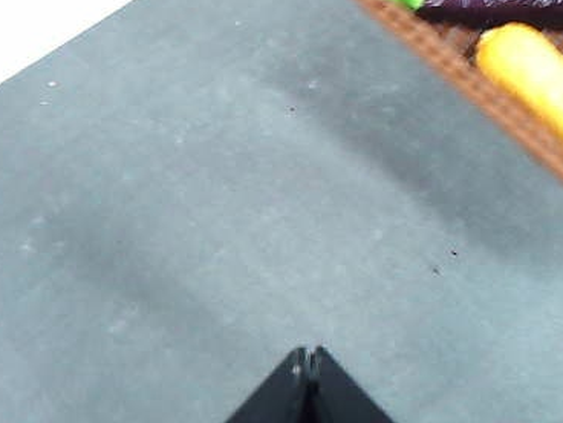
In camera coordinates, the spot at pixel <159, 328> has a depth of 0.599 meters.
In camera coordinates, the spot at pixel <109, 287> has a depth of 0.633 meters.
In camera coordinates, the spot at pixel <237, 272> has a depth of 0.623 meters.
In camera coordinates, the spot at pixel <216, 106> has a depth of 0.754 meters.
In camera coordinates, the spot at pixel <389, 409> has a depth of 0.527 meters.
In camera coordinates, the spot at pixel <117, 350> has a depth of 0.593 meters.
